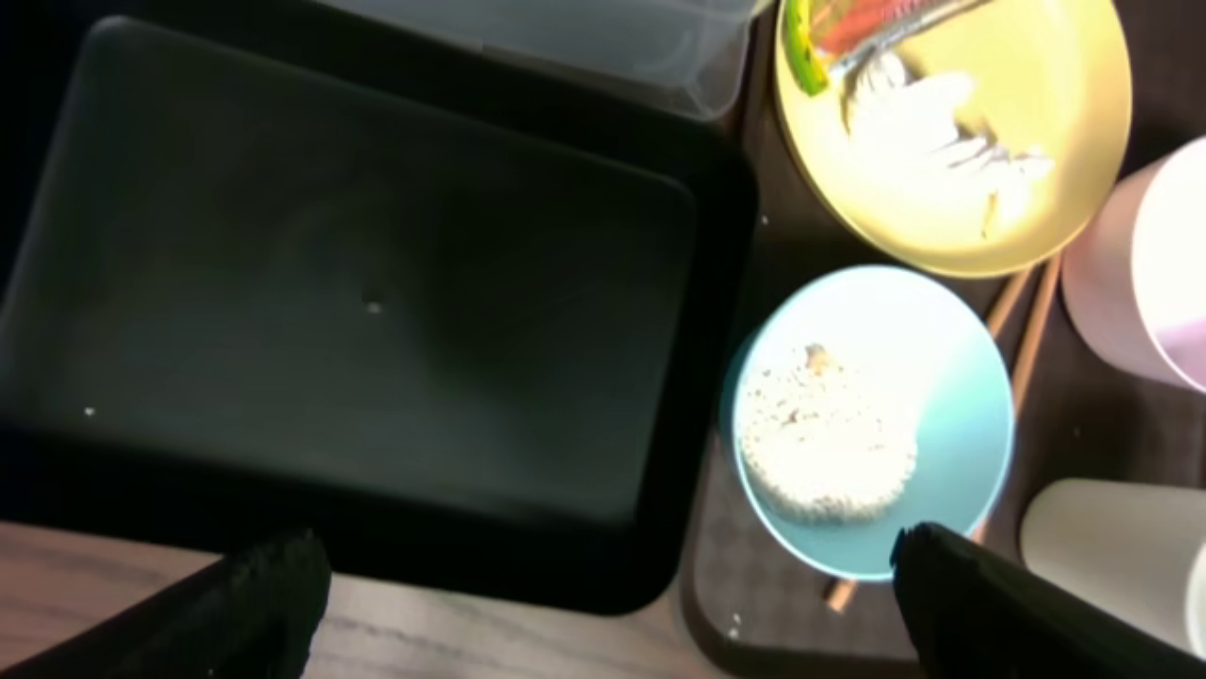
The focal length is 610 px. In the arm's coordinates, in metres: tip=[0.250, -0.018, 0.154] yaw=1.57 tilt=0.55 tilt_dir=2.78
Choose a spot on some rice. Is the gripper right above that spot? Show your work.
Rice: pixel (826, 442)
Spot straight below the gripper: (521, 440)
Offset right in the image ≈ 0.138 m
Offset up in the image ≈ -0.002 m
Image right, in the arm's axes = (cos(yaw), sin(yaw)) = (cos(1.57), sin(1.57)) = (0.001, 1.000)
Image up, in the arm's axes = (-sin(yaw), cos(yaw)) = (-1.000, 0.001)
Move = offset right × image right + offset up × image up = 0.138 × (0.001, 1.000) + (-0.002) × (-1.000, 0.001) = (0.002, 0.138) m
Goal = tip + move = (0.250, -0.018) + (0.002, 0.138) = (0.252, 0.120) m
Distance to move = √(0.002² + 0.138²) = 0.138 m
Lined up (within 0.02 m)? 0.138 ≥ 0.02, so no
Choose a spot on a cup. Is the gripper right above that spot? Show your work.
Cup: pixel (1144, 208)
Spot straight below the gripper: (521, 440)
Offset right in the image ≈ 0.263 m
Offset up in the image ≈ 0.103 m
Image right, in the arm's axes = (cos(yaw), sin(yaw)) = (cos(1.57), sin(1.57)) = (0.001, 1.000)
Image up, in the arm's axes = (-sin(yaw), cos(yaw)) = (-1.000, 0.001)
Move = offset right × image right + offset up × image up = 0.263 × (0.001, 1.000) + 0.103 × (-1.000, 0.001) = (-0.103, 0.263) m
Goal = tip + move = (0.250, -0.018) + (-0.103, 0.263) = (0.147, 0.245) m
Distance to move = √((-0.103)² + 0.263²) = 0.282 m
Lined up (within 0.02 m)? 0.282 ≥ 0.02, so no
